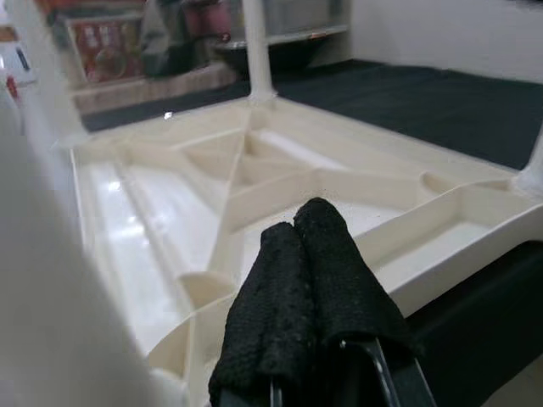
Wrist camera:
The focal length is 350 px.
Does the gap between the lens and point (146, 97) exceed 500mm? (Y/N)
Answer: Y.
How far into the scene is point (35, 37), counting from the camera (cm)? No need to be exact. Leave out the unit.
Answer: 40
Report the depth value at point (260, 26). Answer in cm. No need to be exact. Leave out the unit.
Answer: 53
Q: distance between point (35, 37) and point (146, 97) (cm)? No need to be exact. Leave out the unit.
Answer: 66
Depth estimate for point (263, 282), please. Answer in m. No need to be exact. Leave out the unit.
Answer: 0.07
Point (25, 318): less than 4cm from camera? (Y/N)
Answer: N.
